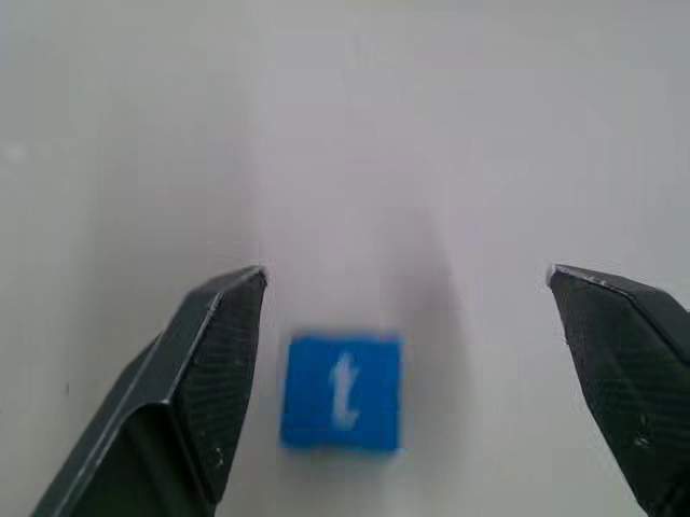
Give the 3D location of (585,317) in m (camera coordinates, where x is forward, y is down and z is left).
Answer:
(0.084, 0.012, -0.049)

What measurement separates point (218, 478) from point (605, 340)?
0.236 ft

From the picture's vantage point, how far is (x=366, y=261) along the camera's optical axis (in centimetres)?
13.3

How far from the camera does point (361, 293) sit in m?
0.128

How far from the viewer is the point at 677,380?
0.060m

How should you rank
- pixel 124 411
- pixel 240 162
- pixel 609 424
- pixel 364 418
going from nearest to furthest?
1. pixel 124 411
2. pixel 609 424
3. pixel 364 418
4. pixel 240 162

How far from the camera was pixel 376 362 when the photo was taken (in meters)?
0.106

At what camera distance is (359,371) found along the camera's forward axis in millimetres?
105

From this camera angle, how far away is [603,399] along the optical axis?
0.078 m

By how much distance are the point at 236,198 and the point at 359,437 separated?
86 millimetres

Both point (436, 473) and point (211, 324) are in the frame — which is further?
point (436, 473)

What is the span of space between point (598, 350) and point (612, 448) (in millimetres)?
18

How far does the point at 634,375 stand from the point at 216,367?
69mm

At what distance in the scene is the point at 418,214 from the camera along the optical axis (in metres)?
0.140

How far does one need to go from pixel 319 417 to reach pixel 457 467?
38mm

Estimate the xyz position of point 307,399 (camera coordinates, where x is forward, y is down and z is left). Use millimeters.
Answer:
(102, 34, 8)

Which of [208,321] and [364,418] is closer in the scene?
[208,321]

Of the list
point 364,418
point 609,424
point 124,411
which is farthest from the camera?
point 364,418

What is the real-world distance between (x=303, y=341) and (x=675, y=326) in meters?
0.075

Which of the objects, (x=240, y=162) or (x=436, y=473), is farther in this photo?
(x=240, y=162)

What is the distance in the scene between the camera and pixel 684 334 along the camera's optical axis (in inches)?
2.49

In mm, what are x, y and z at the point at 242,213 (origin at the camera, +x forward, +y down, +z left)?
(142, -15, 32)

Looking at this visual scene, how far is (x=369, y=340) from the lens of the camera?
0.109 metres
